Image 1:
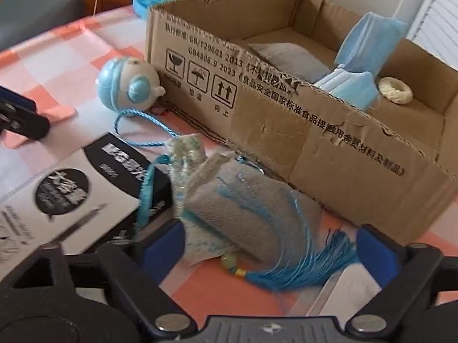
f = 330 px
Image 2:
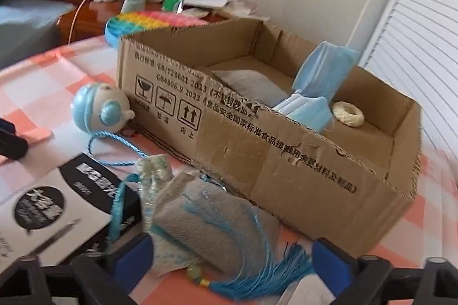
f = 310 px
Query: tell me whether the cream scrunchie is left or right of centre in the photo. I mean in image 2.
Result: Right.
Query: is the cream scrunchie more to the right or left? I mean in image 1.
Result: Right.
